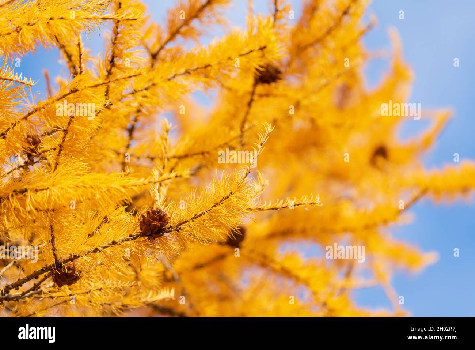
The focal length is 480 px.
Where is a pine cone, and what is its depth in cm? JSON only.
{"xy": [154, 223], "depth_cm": 41.5}
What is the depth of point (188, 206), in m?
0.436
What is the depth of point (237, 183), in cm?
42.0
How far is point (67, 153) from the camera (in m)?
0.459
